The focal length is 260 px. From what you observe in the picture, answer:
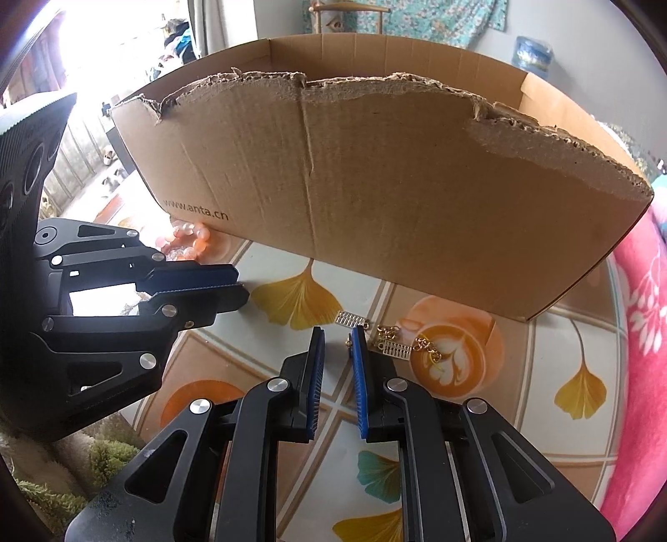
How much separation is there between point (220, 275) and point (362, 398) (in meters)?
0.10

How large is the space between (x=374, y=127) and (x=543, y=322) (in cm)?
15.5

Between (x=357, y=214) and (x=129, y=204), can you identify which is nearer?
(x=357, y=214)

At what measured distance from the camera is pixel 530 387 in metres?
0.11

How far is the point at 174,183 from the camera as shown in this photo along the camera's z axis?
139 millimetres

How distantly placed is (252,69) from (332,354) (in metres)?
0.30

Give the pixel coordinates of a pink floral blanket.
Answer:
(642, 334)

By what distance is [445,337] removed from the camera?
129 millimetres

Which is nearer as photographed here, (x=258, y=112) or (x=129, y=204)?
(x=258, y=112)

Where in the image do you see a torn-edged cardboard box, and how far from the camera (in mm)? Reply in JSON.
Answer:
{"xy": [396, 200], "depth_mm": 96}

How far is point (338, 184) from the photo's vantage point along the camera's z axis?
0.10 metres

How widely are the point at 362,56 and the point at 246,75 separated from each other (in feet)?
0.73

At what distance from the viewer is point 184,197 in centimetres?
15.0

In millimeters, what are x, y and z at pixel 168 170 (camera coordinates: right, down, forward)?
(-111, -67, 128)

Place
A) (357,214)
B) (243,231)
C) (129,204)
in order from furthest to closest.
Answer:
1. (129,204)
2. (243,231)
3. (357,214)

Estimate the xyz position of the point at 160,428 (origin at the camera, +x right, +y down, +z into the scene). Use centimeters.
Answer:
(-10.1, 8.6, 9.8)

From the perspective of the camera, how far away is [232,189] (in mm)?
126

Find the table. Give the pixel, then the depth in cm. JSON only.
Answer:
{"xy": [379, 476], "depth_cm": 9.1}

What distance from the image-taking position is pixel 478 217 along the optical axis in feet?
0.28

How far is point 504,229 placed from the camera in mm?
85
